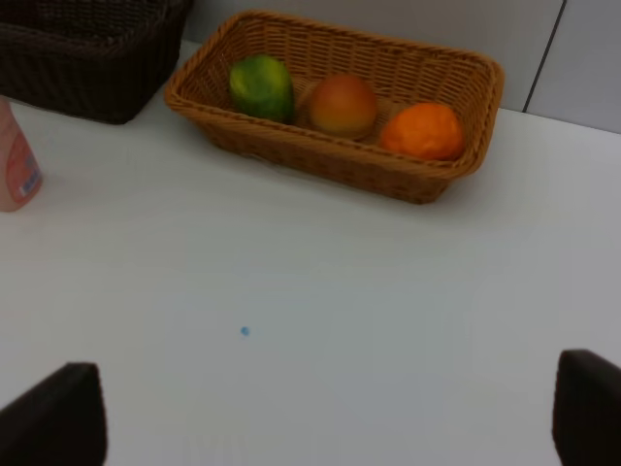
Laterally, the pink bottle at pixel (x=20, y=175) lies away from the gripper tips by 9 in left.
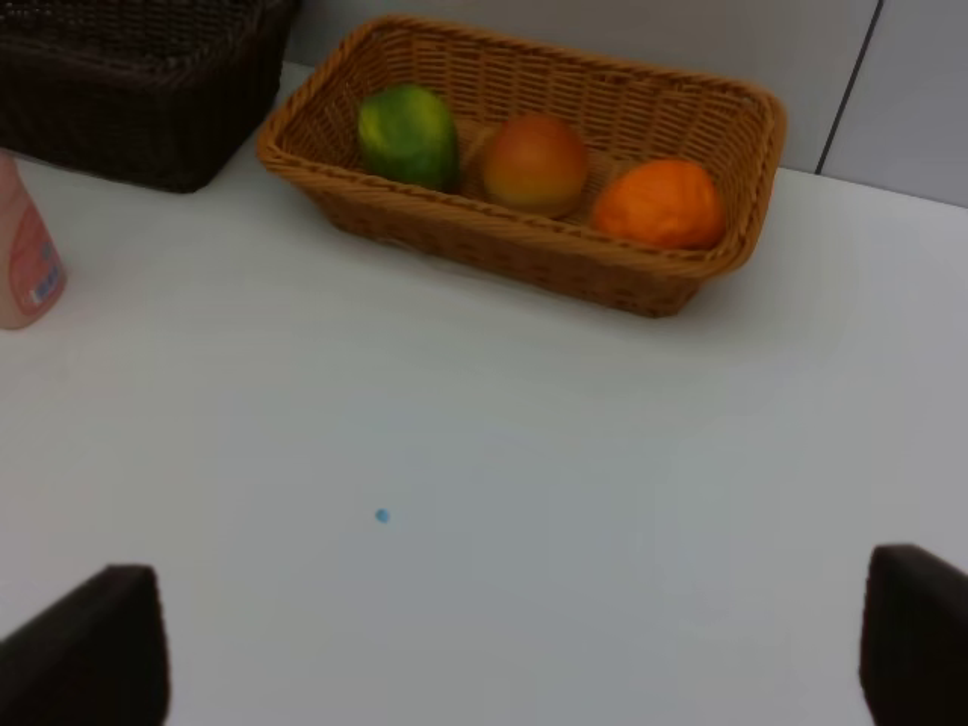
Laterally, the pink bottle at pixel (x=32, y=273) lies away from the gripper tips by 9 in left.
